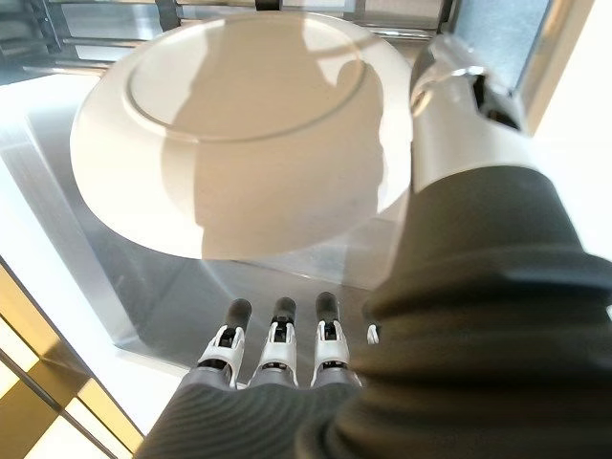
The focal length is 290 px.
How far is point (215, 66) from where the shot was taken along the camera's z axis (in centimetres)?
13.1

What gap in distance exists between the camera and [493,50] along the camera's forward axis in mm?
132

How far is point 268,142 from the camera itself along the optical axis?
0.109 meters

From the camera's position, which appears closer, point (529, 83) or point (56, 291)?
point (529, 83)

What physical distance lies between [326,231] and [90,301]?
1.400 feet

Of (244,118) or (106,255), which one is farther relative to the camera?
(106,255)

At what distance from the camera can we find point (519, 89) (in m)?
0.131

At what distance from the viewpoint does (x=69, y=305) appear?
0.409m

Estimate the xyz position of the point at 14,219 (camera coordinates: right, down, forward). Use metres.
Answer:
(-0.311, -0.014, 0.325)

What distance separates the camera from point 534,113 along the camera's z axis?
0.414 feet

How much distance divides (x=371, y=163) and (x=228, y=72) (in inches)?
2.95

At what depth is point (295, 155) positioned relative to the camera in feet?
0.354

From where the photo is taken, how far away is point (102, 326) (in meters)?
0.430

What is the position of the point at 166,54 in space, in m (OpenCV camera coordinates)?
(-0.061, -0.083, 0.138)

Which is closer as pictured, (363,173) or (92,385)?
(363,173)

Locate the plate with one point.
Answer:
(240, 124)

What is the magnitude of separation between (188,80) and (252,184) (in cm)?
6.2

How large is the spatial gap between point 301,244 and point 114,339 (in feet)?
1.530
